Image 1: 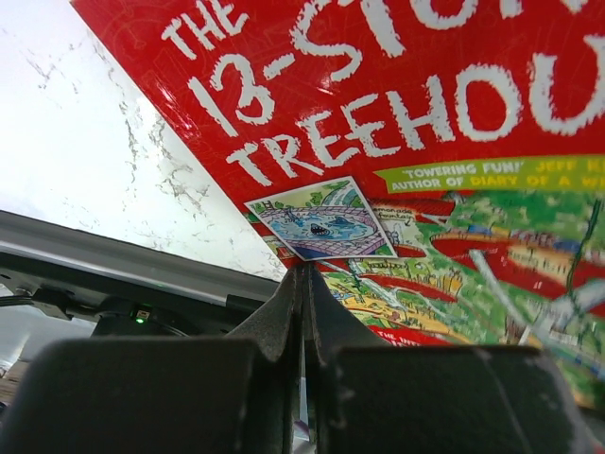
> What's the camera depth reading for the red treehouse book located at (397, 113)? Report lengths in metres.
0.081 m
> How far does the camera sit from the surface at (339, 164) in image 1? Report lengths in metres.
0.098 m
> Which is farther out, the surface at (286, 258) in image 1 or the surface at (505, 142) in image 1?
the surface at (286, 258) in image 1
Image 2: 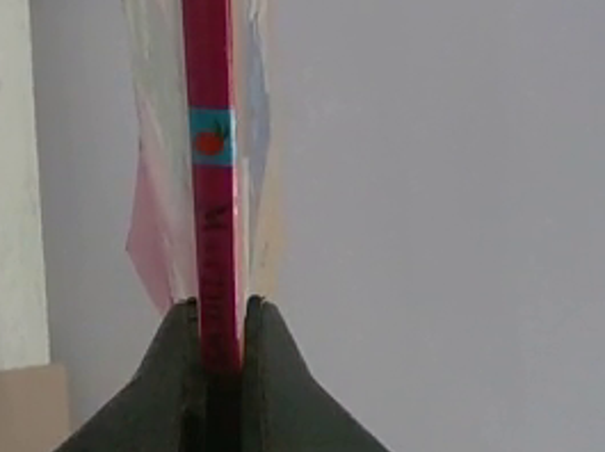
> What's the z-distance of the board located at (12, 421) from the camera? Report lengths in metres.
0.834 m
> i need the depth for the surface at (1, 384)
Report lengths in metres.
0.806 m
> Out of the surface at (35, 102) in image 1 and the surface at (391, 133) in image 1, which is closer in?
the surface at (391, 133) in image 1
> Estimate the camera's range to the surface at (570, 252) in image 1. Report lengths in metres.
0.096 m
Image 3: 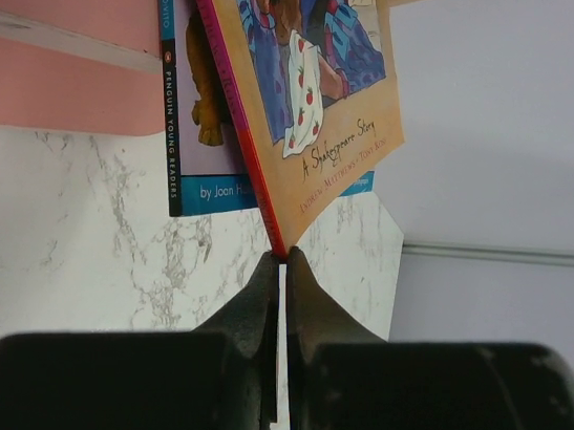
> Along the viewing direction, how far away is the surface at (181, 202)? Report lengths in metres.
0.115 m
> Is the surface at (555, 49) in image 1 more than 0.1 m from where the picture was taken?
nope
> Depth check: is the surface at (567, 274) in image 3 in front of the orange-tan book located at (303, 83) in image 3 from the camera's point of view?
nope
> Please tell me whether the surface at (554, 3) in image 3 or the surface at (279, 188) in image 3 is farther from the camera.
the surface at (554, 3) in image 3
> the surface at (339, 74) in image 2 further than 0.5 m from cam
yep
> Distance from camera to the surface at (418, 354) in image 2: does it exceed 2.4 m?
nope
